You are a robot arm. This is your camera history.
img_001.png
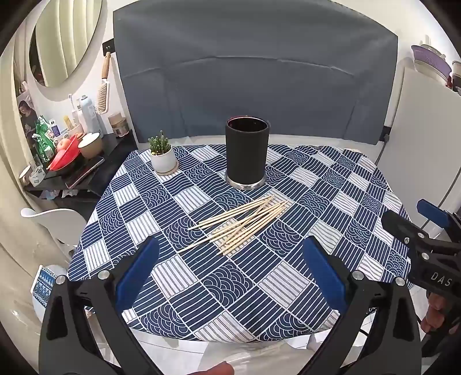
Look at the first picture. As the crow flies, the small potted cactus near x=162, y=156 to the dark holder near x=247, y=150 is 9.6 inches.
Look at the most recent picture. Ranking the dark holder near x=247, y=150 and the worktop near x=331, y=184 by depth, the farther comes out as the worktop.
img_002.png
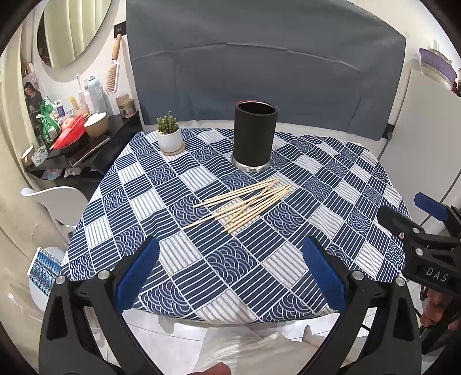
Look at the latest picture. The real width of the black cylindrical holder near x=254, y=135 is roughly 4.0 inches.
